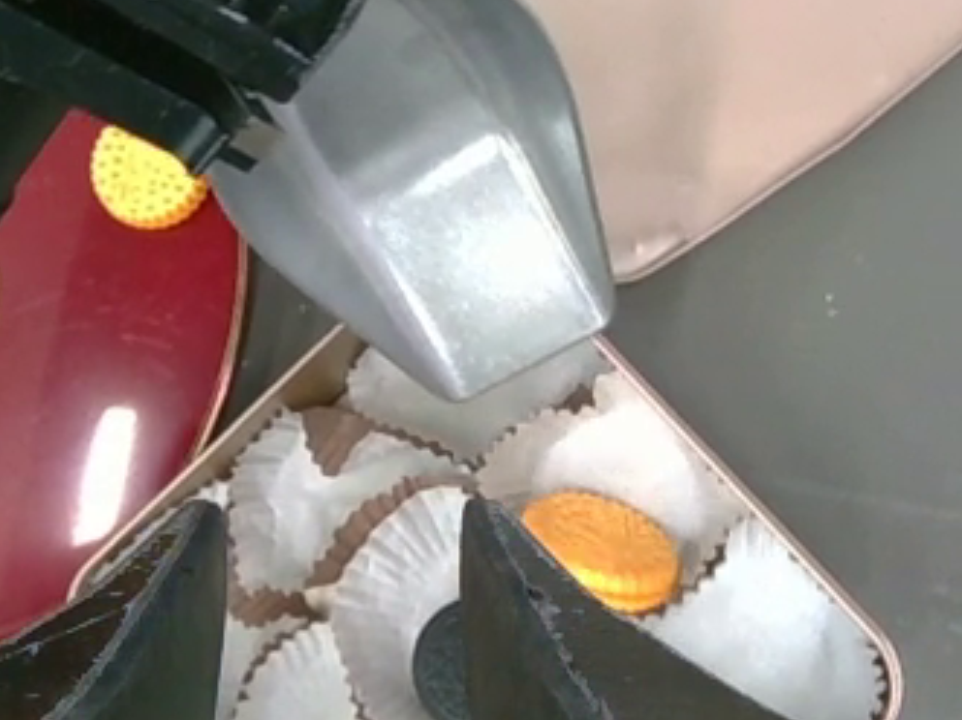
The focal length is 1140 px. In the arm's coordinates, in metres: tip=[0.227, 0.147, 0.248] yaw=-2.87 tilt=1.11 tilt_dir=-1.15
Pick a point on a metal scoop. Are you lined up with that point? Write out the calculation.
Metal scoop: pixel (417, 193)
Going straight down, the gripper lands at: (559, 580)
Gap right in the image ~ -0.010 m
Gap up in the image ~ 0.079 m
Image right, in the arm's axes = (cos(yaw), sin(yaw)) = (cos(-2.87), sin(-2.87)) = (-0.963, -0.268)
Image up, in the arm's axes = (-sin(yaw), cos(yaw)) = (0.268, -0.963)
Move = gap right * image right + gap up * image up = -0.010 * (-0.963, -0.268) + 0.079 * (0.268, -0.963) = (0.031, -0.073) m
New position = tip + move = (0.227, 0.147) + (0.031, -0.073) = (0.258, 0.074) m
Length of the move = sqrt(0.031**2 + (-0.073)**2) = 0.079 m
Lined up (within 0.02 m)? 0.079 >= 0.02, so no
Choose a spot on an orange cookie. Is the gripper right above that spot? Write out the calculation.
Orange cookie: pixel (597, 535)
Going straight down, the gripper lands at: (559, 580)
Gap right in the image ~ 0.015 m
Gap up in the image ~ 0.012 m
Image right, in the arm's axes = (cos(yaw), sin(yaw)) = (cos(-2.87), sin(-2.87)) = (-0.963, -0.268)
Image up, in the arm's axes = (-sin(yaw), cos(yaw)) = (0.268, -0.963)
Move = gap right * image right + gap up * image up = 0.015 * (-0.963, -0.268) + 0.012 * (0.268, -0.963) = (-0.011, -0.016) m
New position = tip + move = (0.227, 0.147) + (-0.011, -0.016) = (0.216, 0.131) m
Length of the move = sqrt((-0.011)**2 + (-0.016)**2) = 0.019 m
Lined up (within 0.02 m)? 0.019 < 0.02, so yes
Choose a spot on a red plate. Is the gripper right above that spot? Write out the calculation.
Red plate: pixel (56, 387)
Going straight down, the gripper lands at: (559, 580)
Gap right in the image ~ -0.184 m
Gap up in the image ~ 0.073 m
Image right, in the arm's axes = (cos(yaw), sin(yaw)) = (cos(-2.87), sin(-2.87)) = (-0.963, -0.268)
Image up, in the arm's axes = (-sin(yaw), cos(yaw)) = (0.268, -0.963)
Move = gap right * image right + gap up * image up = -0.184 * (-0.963, -0.268) + 0.073 * (0.268, -0.963) = (0.197, -0.021) m
New position = tip + move = (0.227, 0.147) + (0.197, -0.021) = (0.424, 0.126) m
Length of the move = sqrt(0.197**2 + (-0.021)**2) = 0.198 m
Lined up (within 0.02 m)? 0.198 >= 0.02, so no
